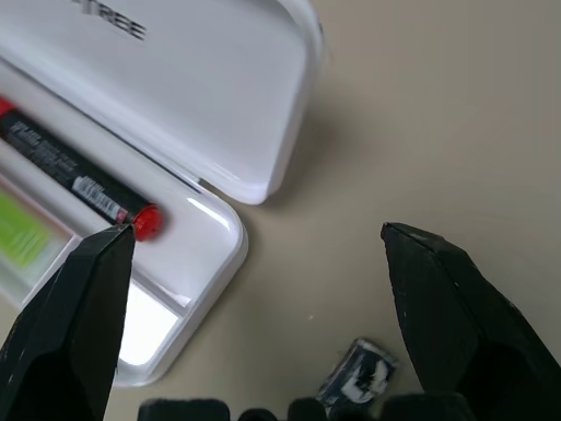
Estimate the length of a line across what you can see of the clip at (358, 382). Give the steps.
Real size ~ 1.9 cm
Opposite edges: (336, 366), (378, 397)
Size in pixels = sqrt((378 - 336)**2 + (397 - 366)**2) = 52 px
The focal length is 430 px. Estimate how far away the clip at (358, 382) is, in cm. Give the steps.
Depth = focal length * real size / size in pixels = 430 * 1.9 / 52 = 15.7 cm
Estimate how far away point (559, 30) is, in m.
0.20
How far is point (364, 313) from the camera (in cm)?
17.6
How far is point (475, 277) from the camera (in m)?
0.09
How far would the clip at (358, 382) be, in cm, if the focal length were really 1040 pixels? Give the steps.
Depth = focal length * real size / size in pixels = 1040 * 1.9 / 52 = 38.0 cm
